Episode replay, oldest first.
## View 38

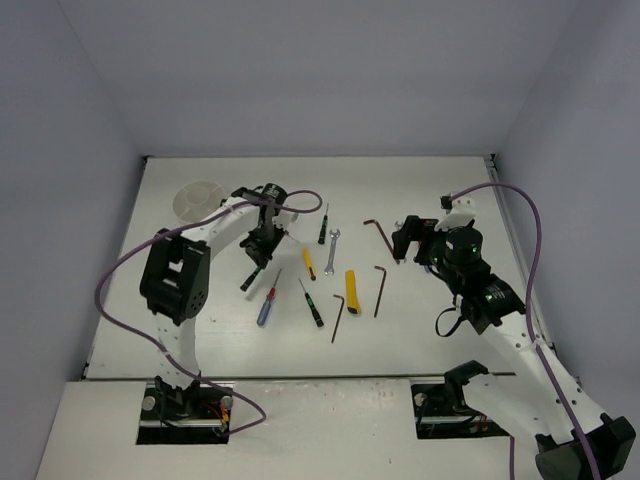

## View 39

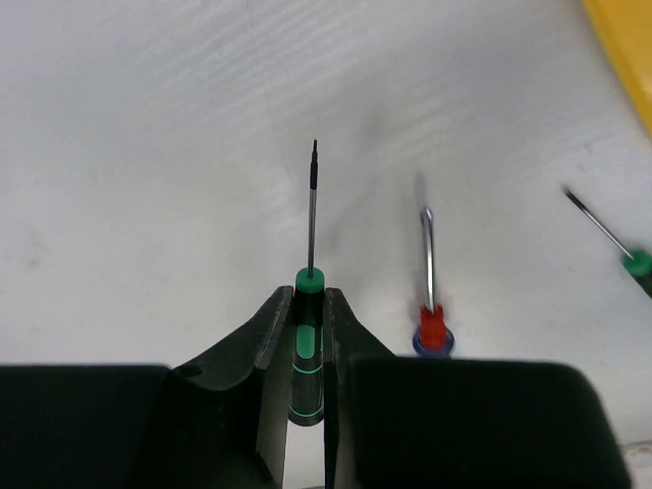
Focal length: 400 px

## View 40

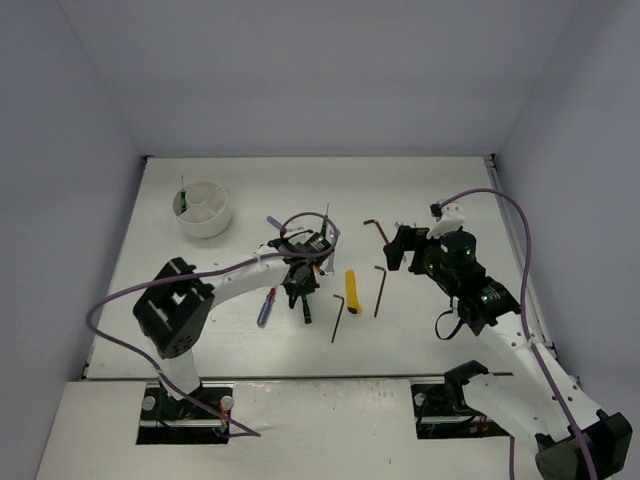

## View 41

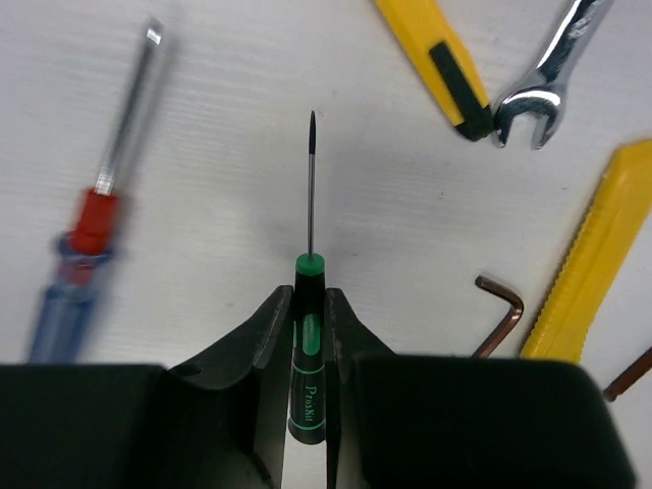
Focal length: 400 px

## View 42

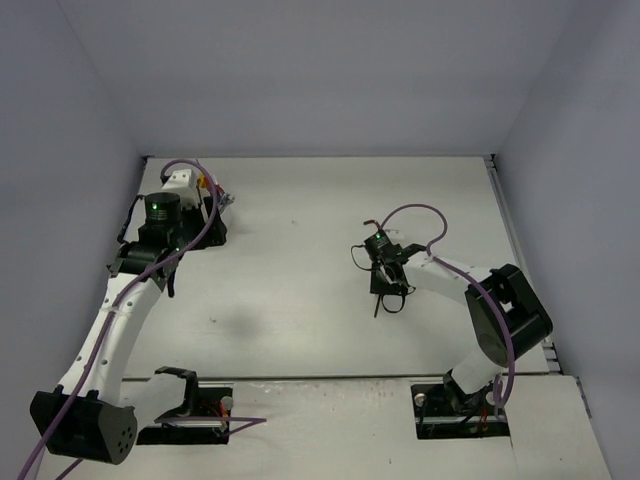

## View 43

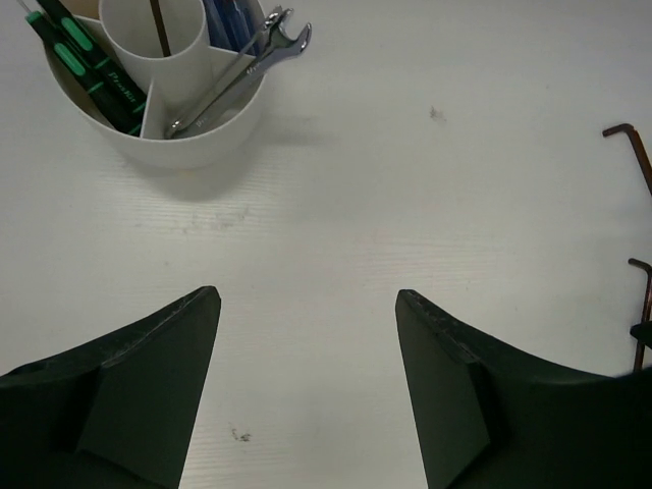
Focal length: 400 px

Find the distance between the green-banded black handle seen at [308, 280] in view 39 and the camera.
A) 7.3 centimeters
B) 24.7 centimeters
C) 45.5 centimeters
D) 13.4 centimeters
D)
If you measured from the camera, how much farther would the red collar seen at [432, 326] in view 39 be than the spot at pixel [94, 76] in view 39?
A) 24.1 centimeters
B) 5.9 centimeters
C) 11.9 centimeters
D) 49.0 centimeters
B)
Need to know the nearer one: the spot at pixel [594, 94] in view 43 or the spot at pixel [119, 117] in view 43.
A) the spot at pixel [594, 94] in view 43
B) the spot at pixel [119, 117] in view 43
B)
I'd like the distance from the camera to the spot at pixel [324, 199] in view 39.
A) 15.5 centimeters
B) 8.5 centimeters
A)
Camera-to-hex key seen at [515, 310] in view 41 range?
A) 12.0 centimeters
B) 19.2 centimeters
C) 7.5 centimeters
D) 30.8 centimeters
B)
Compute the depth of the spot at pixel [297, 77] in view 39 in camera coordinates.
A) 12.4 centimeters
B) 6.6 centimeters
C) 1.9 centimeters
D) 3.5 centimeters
A)
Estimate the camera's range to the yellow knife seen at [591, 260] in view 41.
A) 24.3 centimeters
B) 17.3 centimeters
B)
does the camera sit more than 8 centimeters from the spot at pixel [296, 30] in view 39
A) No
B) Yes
B)
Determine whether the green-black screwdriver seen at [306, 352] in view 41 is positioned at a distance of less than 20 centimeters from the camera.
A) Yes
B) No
A)
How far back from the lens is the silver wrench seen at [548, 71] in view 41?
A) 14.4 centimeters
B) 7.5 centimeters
A)
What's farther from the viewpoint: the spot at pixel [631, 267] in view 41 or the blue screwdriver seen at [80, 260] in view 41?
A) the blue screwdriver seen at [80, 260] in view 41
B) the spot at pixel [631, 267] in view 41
B)
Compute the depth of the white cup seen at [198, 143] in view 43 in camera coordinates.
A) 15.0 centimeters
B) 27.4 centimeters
B)
